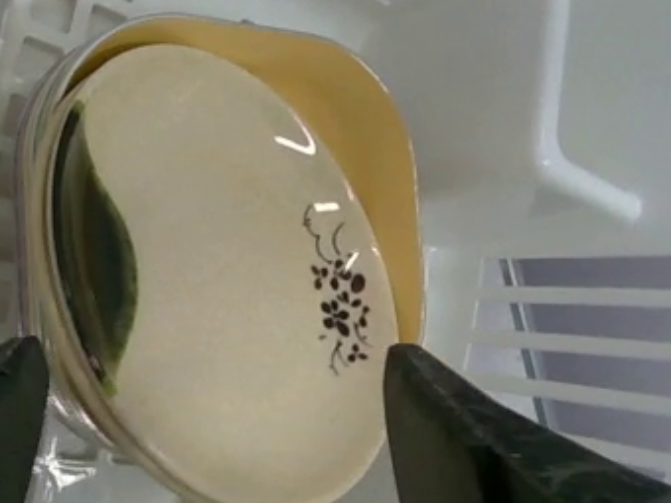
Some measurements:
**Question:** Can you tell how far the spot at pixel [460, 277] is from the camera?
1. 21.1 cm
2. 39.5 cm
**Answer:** 2

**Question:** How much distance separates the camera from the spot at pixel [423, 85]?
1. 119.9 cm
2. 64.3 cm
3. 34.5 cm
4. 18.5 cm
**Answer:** 3

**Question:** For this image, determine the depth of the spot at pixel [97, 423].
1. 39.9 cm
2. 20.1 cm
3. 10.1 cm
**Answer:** 2

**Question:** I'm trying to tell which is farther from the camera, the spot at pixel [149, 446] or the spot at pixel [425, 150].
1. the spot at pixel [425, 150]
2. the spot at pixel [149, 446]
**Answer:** 1

